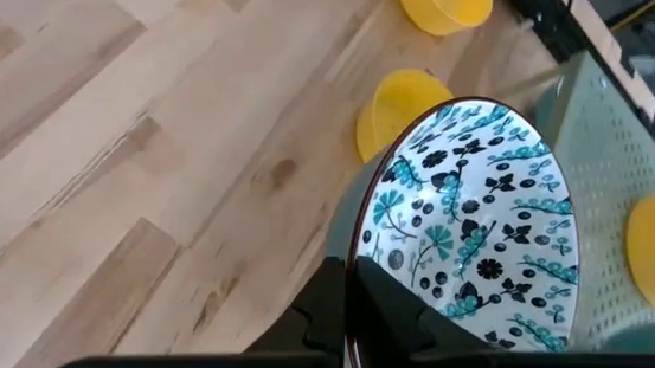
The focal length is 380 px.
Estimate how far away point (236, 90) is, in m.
0.33
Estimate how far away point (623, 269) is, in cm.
28.7
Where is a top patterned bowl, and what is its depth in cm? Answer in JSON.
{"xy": [466, 224], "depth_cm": 17.2}
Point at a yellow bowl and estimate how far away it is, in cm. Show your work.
Pixel: (442, 17)
Edge pixels: (408, 14), (488, 14)
Apparent size = 488 - 408 = 80 px
Physical size ~ 9.6 cm
Depth = focal length * physical size / apparent size = 380 * 9.6 / 80 = 45.6 cm
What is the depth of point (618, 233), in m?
0.29
